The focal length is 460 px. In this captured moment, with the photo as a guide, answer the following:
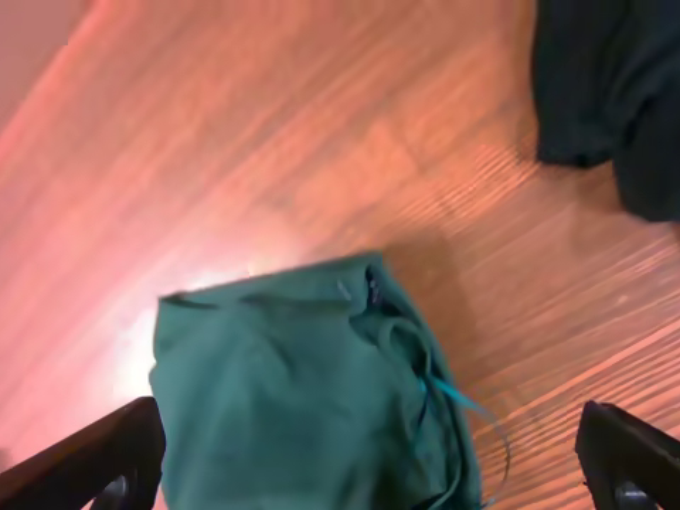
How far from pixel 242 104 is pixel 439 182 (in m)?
0.180

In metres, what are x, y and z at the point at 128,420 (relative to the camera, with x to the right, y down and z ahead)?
(-0.037, 0.029, 0.085)

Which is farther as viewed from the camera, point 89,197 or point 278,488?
point 89,197

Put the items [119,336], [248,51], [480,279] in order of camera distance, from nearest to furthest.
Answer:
[480,279], [248,51], [119,336]

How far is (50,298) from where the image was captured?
1.630 feet

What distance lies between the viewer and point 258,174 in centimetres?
37.9

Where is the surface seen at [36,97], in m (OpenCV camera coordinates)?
(-0.310, -0.163, 0.497)

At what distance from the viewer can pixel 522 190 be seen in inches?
11.34

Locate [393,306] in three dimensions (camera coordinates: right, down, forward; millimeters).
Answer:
(38, 36, 321)

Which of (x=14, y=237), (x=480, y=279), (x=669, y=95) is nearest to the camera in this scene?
(x=669, y=95)

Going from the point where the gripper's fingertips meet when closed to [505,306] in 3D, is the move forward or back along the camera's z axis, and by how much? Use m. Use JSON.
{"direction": "forward", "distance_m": 0.200}

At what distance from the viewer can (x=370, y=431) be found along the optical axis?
12.49 inches

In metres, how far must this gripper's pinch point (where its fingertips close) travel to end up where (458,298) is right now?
0.226

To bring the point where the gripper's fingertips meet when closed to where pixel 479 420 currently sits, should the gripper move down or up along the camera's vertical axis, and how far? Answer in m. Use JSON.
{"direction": "down", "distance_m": 0.077}

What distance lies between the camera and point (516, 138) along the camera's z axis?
289 millimetres

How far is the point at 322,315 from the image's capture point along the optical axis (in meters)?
0.335

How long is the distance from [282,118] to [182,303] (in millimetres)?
181

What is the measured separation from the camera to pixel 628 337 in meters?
0.262

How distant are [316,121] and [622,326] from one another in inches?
10.04

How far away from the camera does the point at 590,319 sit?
0.892 feet

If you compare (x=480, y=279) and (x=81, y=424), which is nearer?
(x=480, y=279)

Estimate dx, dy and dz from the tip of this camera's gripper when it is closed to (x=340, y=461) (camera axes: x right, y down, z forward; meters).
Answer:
(-0.007, 0.111, 0.231)

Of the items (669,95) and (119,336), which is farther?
(119,336)

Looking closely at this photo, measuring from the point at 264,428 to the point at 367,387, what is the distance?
9.3cm

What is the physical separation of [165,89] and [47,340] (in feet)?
0.945

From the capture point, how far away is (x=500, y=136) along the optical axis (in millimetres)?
293
